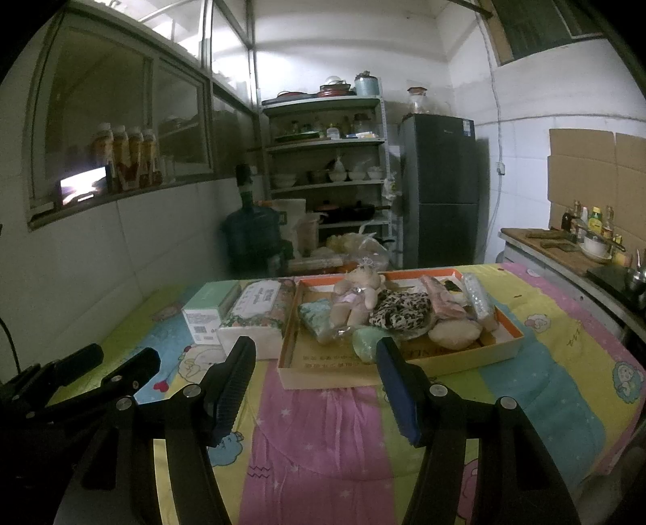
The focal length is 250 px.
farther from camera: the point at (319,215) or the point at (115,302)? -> the point at (319,215)
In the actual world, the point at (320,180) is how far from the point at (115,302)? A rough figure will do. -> 1842 mm
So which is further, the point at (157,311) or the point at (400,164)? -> the point at (400,164)
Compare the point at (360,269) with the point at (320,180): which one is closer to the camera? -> the point at (360,269)
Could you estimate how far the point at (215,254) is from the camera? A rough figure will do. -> 982 mm
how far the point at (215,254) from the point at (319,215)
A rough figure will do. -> 775 mm
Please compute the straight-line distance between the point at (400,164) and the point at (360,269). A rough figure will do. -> 2081 mm
